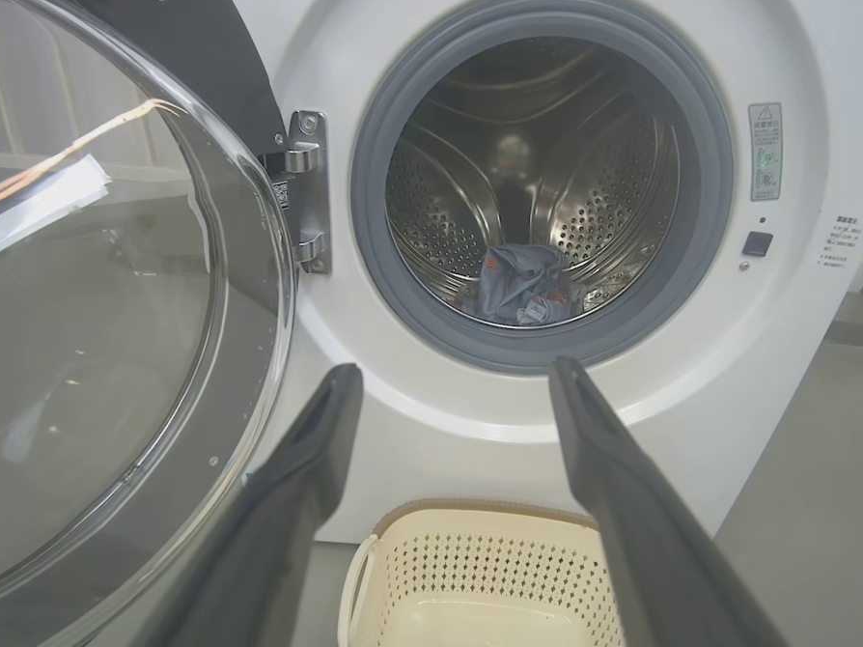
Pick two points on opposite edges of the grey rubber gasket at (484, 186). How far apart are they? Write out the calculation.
True span ≈ 31.8 cm
Edges: (351, 209), (730, 146)
Span in pixels = √((730 − 351)² + (209 − 146)²) = 384 px
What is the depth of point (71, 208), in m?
0.195
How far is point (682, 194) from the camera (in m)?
0.424
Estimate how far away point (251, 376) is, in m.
0.284
